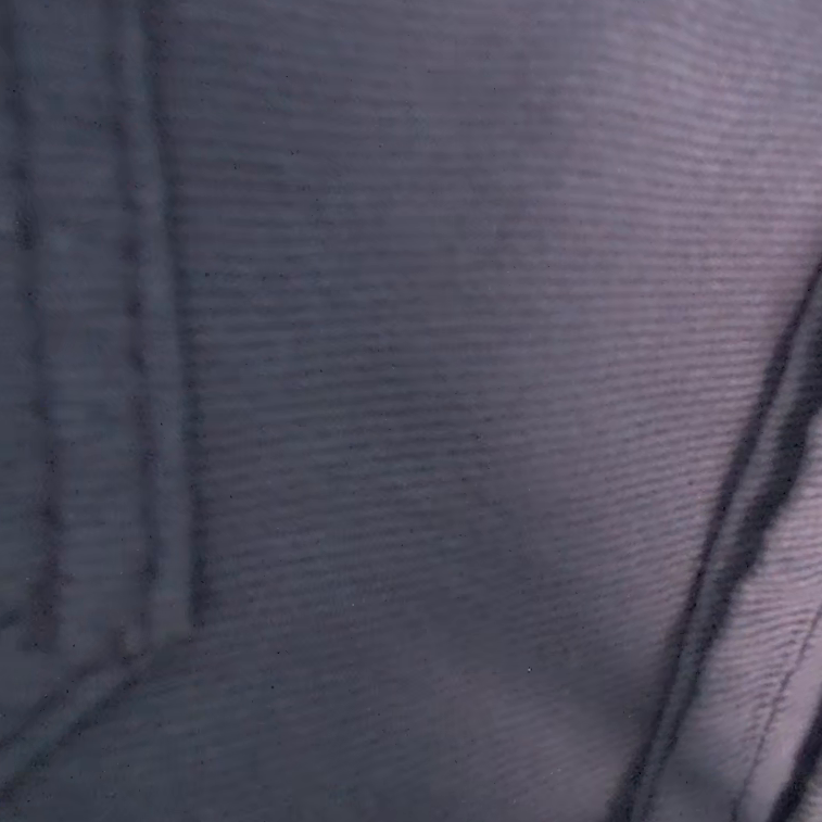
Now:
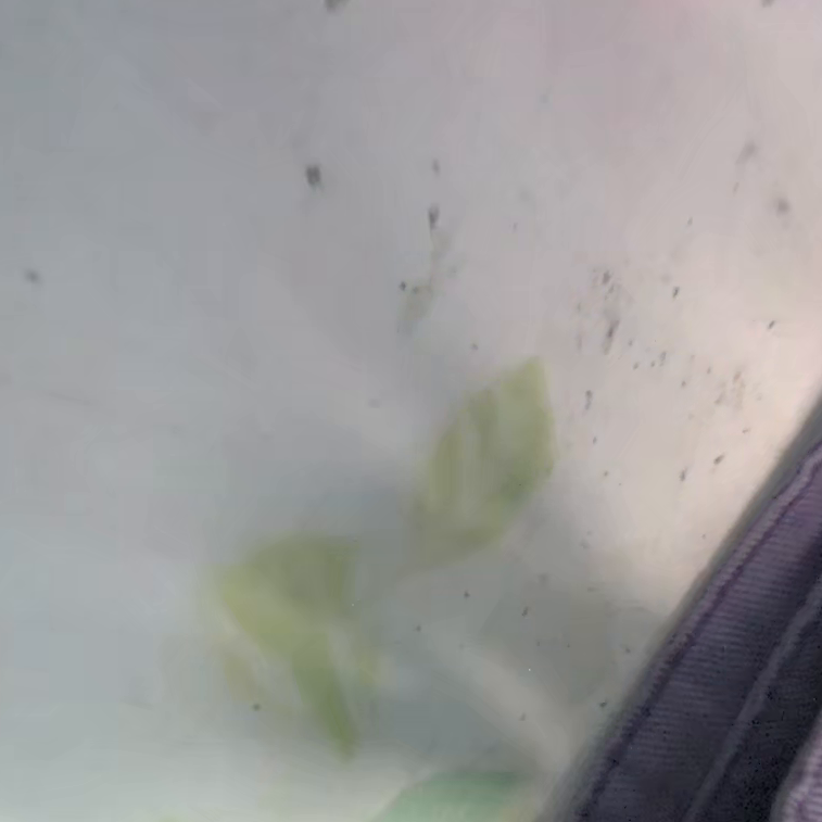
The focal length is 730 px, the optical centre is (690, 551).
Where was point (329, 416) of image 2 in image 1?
out of view
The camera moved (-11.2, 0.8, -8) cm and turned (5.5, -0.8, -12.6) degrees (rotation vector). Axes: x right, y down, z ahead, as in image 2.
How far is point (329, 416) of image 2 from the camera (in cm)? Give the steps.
Same point in image 1: out of view, so can't triangulate
Estimated depth ≈ 9.5 cm
